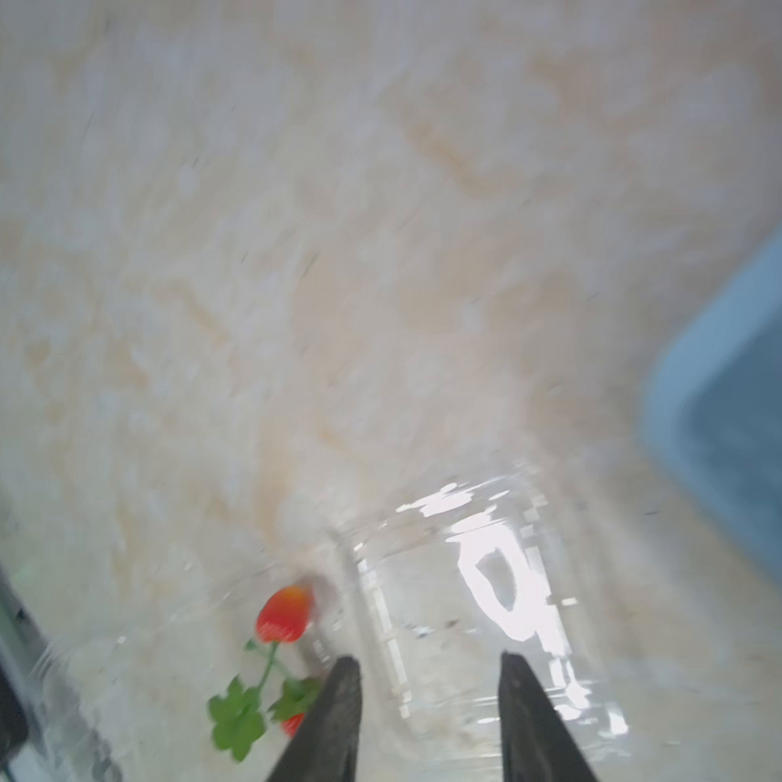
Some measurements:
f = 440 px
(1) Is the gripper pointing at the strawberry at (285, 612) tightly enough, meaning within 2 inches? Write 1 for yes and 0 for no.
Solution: 0
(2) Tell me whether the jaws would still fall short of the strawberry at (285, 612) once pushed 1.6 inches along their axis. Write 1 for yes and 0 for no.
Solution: 1
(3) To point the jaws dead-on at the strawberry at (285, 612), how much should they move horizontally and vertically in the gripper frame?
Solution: left 2.6 inches and down 2.9 inches
